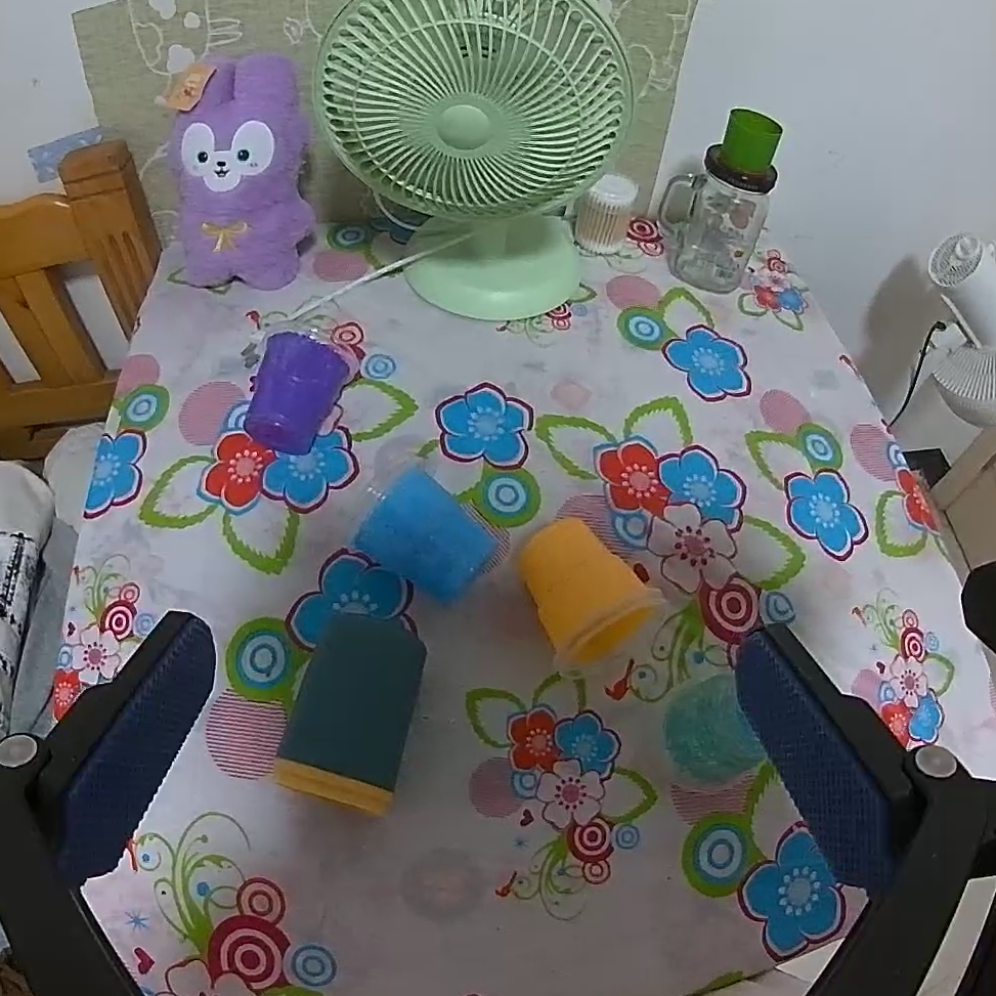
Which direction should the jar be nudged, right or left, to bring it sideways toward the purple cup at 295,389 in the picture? left
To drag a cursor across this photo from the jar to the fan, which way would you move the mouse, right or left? left
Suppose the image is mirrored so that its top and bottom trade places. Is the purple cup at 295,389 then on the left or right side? left
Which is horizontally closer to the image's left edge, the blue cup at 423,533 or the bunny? the bunny
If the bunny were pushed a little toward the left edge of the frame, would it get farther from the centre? yes
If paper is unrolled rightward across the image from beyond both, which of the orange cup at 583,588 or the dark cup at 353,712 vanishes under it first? the dark cup
